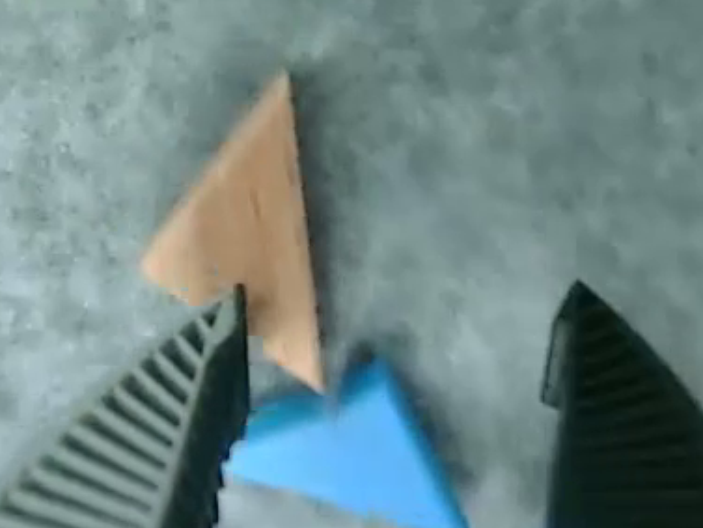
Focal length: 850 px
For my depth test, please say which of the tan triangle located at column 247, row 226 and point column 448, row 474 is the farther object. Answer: point column 448, row 474
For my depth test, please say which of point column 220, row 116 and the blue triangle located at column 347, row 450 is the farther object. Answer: blue triangle located at column 347, row 450
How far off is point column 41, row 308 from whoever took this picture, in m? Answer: 0.125
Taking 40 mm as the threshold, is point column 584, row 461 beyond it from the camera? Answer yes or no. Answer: Yes
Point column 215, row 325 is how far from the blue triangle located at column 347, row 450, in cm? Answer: 3.4
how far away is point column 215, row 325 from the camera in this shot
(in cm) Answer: 11.2
